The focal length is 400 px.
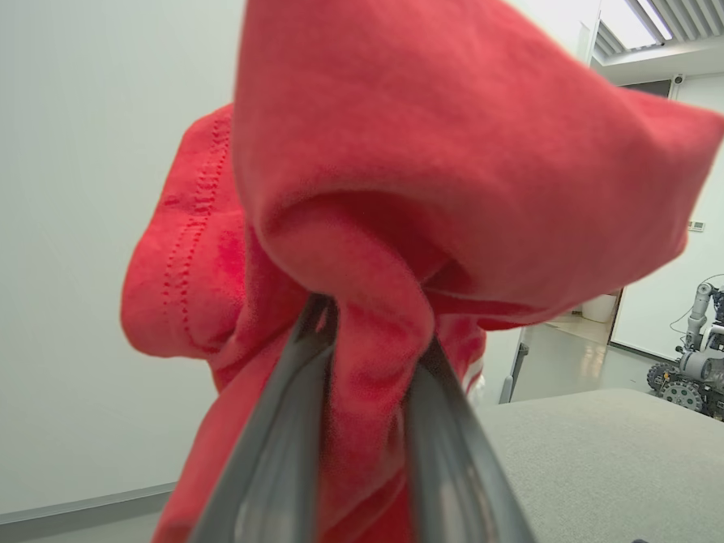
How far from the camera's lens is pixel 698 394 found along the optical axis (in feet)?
6.869

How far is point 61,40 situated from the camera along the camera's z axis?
1.799 ft

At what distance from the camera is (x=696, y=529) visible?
0.534 meters

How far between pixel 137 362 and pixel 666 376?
2648 millimetres

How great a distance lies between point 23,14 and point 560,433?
110.8 cm

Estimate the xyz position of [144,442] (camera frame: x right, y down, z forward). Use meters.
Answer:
(-0.426, 0.337, 0.762)

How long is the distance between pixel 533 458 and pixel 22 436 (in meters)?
0.845

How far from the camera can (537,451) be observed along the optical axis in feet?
2.183

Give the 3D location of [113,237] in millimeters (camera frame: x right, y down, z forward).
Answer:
(-423, -59, 654)

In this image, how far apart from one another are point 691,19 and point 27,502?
4566 mm

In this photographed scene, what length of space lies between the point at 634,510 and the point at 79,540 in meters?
0.931

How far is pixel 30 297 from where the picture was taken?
0.600 metres

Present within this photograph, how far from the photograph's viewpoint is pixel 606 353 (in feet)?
11.149

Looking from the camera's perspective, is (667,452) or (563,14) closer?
(667,452)

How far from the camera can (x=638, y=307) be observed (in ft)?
11.916

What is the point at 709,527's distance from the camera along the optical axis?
54.8 cm

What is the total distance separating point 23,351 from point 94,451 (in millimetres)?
232

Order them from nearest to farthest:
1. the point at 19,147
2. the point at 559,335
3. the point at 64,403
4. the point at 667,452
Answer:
1. the point at 19,147
2. the point at 64,403
3. the point at 667,452
4. the point at 559,335

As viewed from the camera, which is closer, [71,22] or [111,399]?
[71,22]

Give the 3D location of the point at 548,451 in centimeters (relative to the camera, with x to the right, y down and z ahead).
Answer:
(31.2, 30.2, 67.2)

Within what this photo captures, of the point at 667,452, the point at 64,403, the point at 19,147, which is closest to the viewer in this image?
the point at 19,147

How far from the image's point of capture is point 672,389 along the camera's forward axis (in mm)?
2157

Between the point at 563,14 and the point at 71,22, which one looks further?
the point at 563,14
